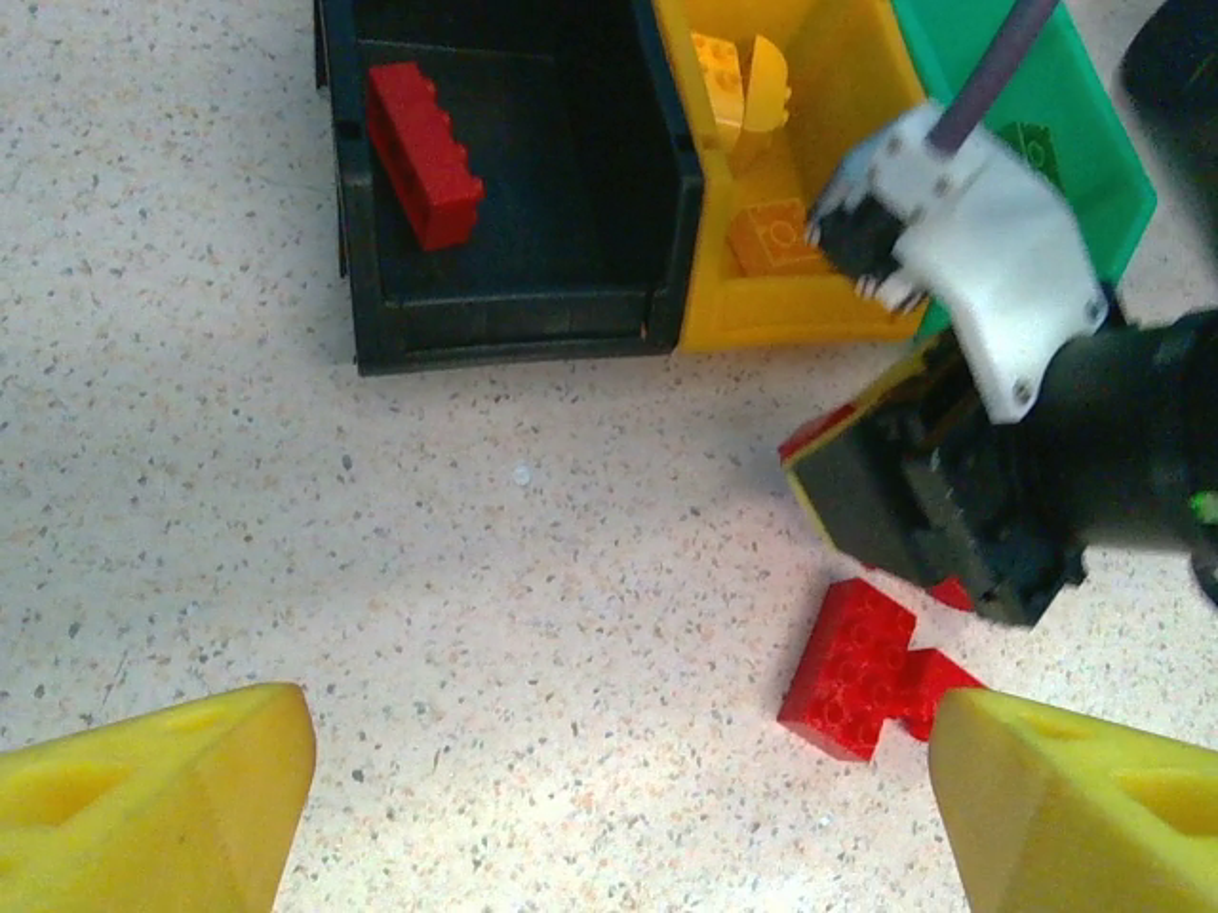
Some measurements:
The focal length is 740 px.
[request] Measure longest side of the larger red block near (425, 162). Report lengths in cm. Round it.
[reply] approximately 7 cm
[request] Between the larger red block near (425, 162) and the black bin, what's closest to the camera?
[reply] the larger red block
